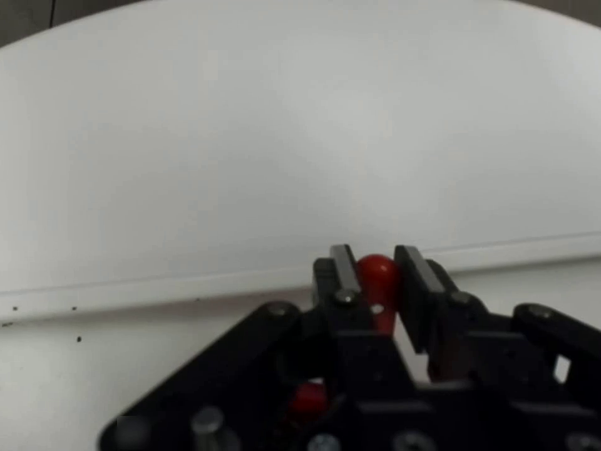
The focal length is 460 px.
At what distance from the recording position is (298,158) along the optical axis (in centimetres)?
25.9

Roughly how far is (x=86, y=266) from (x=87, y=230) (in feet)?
0.063

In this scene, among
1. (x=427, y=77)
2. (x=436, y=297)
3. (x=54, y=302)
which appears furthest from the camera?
(x=427, y=77)

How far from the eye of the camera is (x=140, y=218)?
0.801 ft

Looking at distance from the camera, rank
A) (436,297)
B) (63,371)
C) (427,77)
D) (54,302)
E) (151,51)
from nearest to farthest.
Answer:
1. (436,297)
2. (54,302)
3. (63,371)
4. (151,51)
5. (427,77)

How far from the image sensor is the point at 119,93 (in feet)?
0.811

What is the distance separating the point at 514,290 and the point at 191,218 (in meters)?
0.188

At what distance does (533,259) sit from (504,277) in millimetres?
27

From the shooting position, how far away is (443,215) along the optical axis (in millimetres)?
268

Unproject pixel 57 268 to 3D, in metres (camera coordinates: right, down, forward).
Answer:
(-0.127, 0.022, 0.236)

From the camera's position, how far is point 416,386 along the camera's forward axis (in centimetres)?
9.0

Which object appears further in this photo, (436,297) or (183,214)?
(183,214)

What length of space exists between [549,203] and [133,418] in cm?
26.8

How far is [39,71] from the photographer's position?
0.793 ft

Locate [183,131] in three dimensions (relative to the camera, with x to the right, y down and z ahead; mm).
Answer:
(-65, -51, 251)

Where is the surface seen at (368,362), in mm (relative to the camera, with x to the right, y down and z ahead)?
(14, 28, 95)

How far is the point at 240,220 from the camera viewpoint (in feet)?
0.825

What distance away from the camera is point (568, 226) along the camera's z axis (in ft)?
0.912

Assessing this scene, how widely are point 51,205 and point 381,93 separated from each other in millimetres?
192

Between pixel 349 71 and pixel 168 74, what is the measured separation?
0.334 ft

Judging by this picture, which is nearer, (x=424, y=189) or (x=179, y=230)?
(x=179, y=230)

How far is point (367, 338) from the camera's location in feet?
0.338
